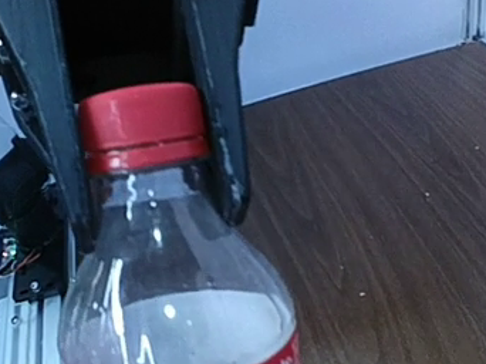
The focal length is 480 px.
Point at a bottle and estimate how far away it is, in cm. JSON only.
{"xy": [181, 341], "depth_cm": 9.6}
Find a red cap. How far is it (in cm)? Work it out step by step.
Pixel: (145, 125)
Edges: (81, 136), (202, 117)
Apparent size = √((202 − 81)² + (136 − 117)²) = 122 px
True size ≈ 2.7 cm
Depth = focal length × true size / apparent size = 480 × 2.7 / 122 = 10.6 cm
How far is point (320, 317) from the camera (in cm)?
43.3
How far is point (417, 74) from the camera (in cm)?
66.4
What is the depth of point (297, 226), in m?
0.519
